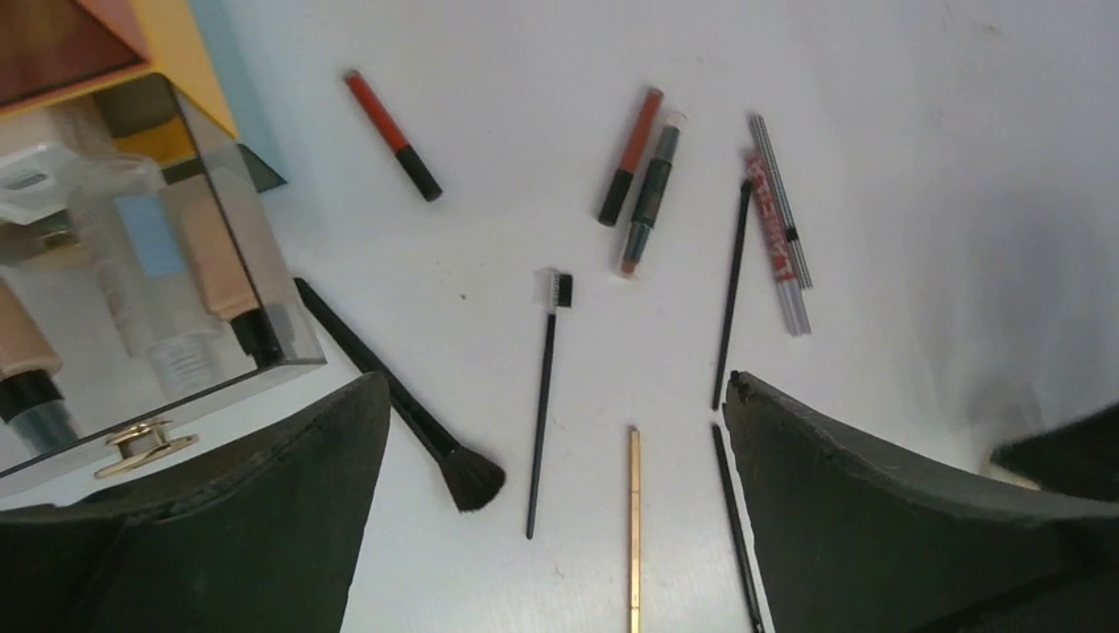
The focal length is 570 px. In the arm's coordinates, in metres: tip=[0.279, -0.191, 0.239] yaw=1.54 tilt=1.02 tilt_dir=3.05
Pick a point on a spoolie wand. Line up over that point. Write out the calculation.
Spoolie wand: at (544, 397)
Going straight down, the gripper lands at: (526, 391)
Gap right in the image: about 0.012 m
Gap up in the image: about -0.004 m
Image right, in the arm's axes = (cos(yaw), sin(yaw)) = (cos(1.54), sin(1.54)) = (0.031, 1.000)
Image up, in the arm's axes = (-sin(yaw), cos(yaw)) = (-1.000, 0.031)
Move = gap right * image right + gap up * image up = 0.012 * (0.031, 1.000) + (-0.004) * (-1.000, 0.031) = (0.004, 0.012) m
Target = tip + move = (0.279, -0.191) + (0.004, 0.012) = (0.283, -0.179) m
Distance to move = sqrt(0.004^2 + 0.012^2) = 0.013 m
Already lined up (within 0.02 m)? 0.013 < 0.02, so yes
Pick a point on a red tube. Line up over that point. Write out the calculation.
Red tube: at (392, 132)
Going straight down, the gripper lands at: (526, 391)
Gap right in the image: about -0.091 m
Gap up in the image: about 0.173 m
Image right, in the arm's axes = (cos(yaw), sin(yaw)) = (cos(1.54), sin(1.54)) = (0.031, 1.000)
Image up, in the arm's axes = (-sin(yaw), cos(yaw)) = (-1.000, 0.031)
Move = gap right * image right + gap up * image up = -0.091 * (0.031, 1.000) + 0.173 * (-1.000, 0.031) = (-0.176, -0.086) m
Target = tip + move = (0.279, -0.191) + (-0.176, -0.086) = (0.103, -0.277) m
Distance to move = sqrt((-0.176)^2 + (-0.086)^2) = 0.196 m
Already lined up (within 0.02 m)? 0.196 >= 0.02, so no
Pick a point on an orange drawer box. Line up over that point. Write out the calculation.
Orange drawer box: at (81, 45)
Going straight down, the gripper lands at: (526, 391)
Gap right in the image: about -0.176 m
Gap up in the image: about 0.131 m
Image right, in the arm's axes = (cos(yaw), sin(yaw)) = (cos(1.54), sin(1.54)) = (0.031, 1.000)
Image up, in the arm's axes = (-sin(yaw), cos(yaw)) = (-1.000, 0.031)
Move = gap right * image right + gap up * image up = -0.176 * (0.031, 1.000) + 0.131 * (-1.000, 0.031) = (-0.136, -0.172) m
Target = tip + move = (0.279, -0.191) + (-0.136, -0.172) = (0.143, -0.363) m
Distance to move = sqrt((-0.136)^2 + (-0.172)^2) = 0.219 m
Already lined up (within 0.02 m)? 0.219 >= 0.02, so no
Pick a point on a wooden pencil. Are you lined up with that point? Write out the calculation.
Wooden pencil: at (635, 529)
Going straight down, the gripper lands at: (526, 391)
Gap right in the image: about 0.073 m
Gap up in the image: about -0.090 m
Image right, in the arm's axes = (cos(yaw), sin(yaw)) = (cos(1.54), sin(1.54)) = (0.031, 1.000)
Image up, in the arm's axes = (-sin(yaw), cos(yaw)) = (-1.000, 0.031)
Move = gap right * image right + gap up * image up = 0.073 * (0.031, 1.000) + (-0.090) * (-1.000, 0.031) = (0.092, 0.070) m
Target = tip + move = (0.279, -0.191) + (0.092, 0.070) = (0.371, -0.121) m
Distance to move = sqrt(0.092^2 + 0.070^2) = 0.116 m
Lined up (within 0.02 m)? 0.116 >= 0.02, so no
